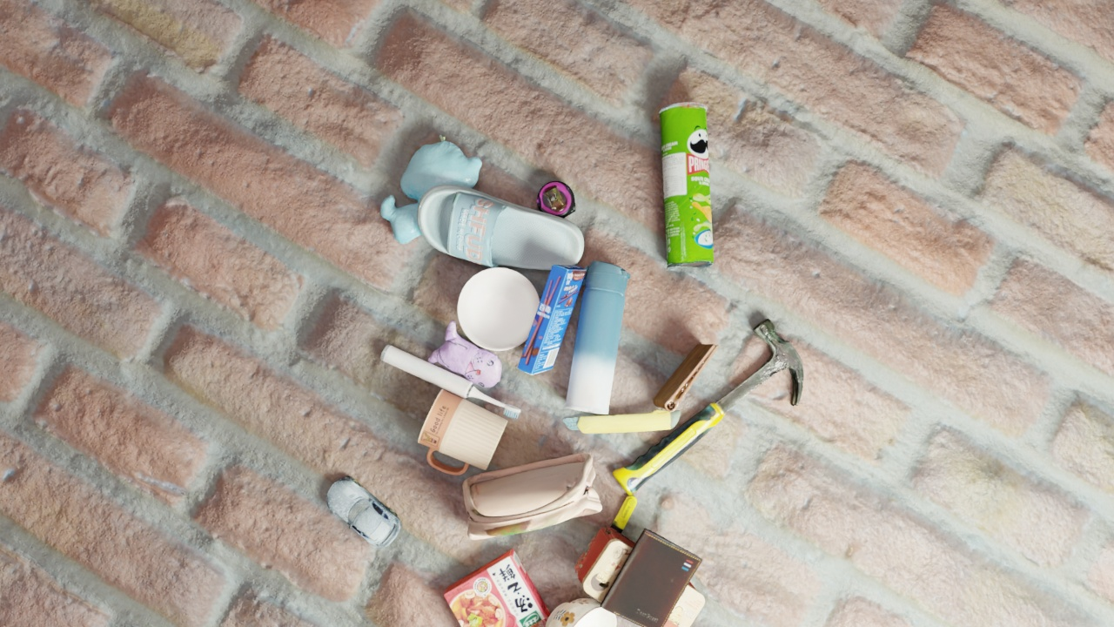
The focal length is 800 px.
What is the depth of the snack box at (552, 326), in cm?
113.3
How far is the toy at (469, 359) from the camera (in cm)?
116.6
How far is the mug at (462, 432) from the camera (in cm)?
114.7
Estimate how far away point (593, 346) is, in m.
1.125
